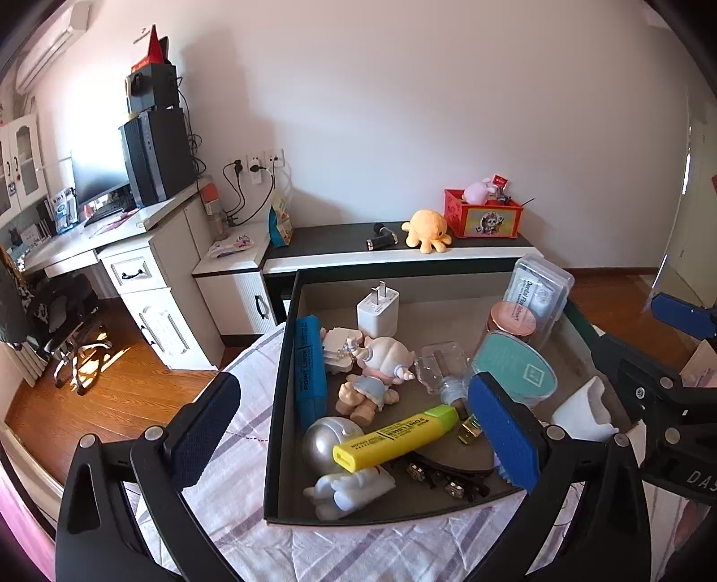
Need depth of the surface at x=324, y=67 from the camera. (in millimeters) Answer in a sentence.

The surface at x=324, y=67 appears at a camera distance of 851 millimeters.

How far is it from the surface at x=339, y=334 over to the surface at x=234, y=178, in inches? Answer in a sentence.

The actual distance between the surface at x=339, y=334 and the surface at x=234, y=178 is close to 45 inches.

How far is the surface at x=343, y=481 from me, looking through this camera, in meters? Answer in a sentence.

The range from the camera to the surface at x=343, y=481 is 0.12 meters.

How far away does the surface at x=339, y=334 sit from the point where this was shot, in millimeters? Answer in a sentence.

The distance between the lens and the surface at x=339, y=334 is 242 millimeters.

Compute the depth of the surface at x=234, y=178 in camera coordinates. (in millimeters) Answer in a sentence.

From the lens, the surface at x=234, y=178 is about 1099 millimeters away.

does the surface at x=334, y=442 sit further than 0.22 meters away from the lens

no

